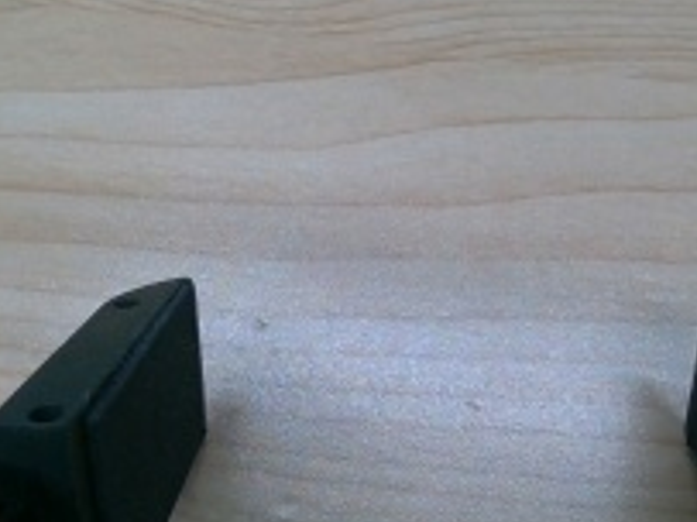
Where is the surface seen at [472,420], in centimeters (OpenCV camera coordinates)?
(1.7, 2.2, 10.1)

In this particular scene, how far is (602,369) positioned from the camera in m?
0.105

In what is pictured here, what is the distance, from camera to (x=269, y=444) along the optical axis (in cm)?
10.1

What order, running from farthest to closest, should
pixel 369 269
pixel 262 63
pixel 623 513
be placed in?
pixel 262 63 → pixel 369 269 → pixel 623 513

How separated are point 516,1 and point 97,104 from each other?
81 millimetres

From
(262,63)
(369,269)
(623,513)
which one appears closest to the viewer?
(623,513)

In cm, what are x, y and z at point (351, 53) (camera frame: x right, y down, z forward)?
(0.1, -3.8, 14.0)

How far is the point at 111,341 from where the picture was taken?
0.244 ft

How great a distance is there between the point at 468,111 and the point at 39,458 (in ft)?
0.308

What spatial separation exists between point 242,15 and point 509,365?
86 millimetres

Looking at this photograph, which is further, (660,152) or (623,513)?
(660,152)

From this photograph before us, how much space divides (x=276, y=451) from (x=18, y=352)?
1.62 inches

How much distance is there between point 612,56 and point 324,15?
5.5 centimetres

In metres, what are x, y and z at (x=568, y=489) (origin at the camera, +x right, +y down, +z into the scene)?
(0.029, 0.030, 0.096)

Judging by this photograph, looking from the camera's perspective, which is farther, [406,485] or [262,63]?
[262,63]

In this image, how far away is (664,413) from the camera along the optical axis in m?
0.101

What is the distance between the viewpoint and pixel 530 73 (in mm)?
136

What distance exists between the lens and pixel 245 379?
10.6 cm

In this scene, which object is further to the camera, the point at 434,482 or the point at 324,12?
the point at 324,12

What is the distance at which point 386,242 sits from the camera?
117mm

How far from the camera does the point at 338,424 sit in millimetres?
102

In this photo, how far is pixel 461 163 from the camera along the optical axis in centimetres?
12.5

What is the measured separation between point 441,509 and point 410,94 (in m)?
0.073
